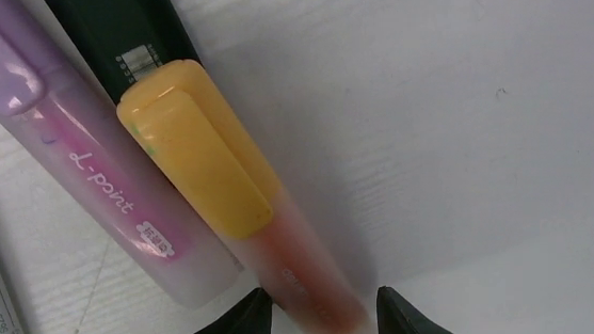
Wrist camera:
<question>Looking at the gripper, is the orange cap at (195, 144) off to its left or its right? Reply in plain English.</question>
<answer>The answer is left.</answer>
<question>Does reaching the purple highlighter at (94, 165) mean moving the hand left or right? Reply in plain English.</question>
<answer>Pretty sure it's left.</answer>
<question>How far is the orange highlighter at (316, 288) from the end effector fingertips in mm? Reply in plain English.</question>
<answer>Roughly 19 mm.</answer>
